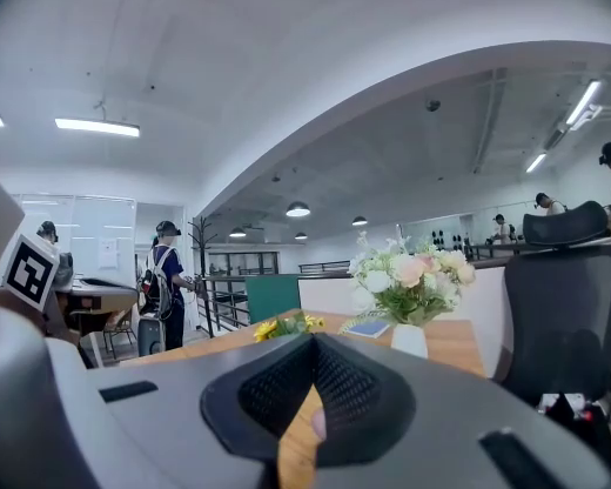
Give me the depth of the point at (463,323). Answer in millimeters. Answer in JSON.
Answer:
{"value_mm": 525}
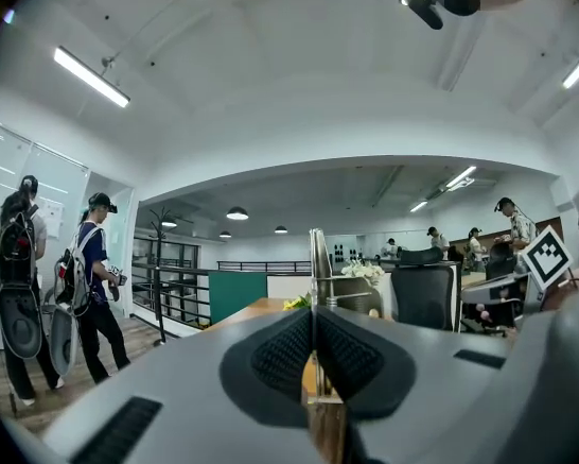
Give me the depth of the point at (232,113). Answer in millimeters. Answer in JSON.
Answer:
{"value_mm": 2123}
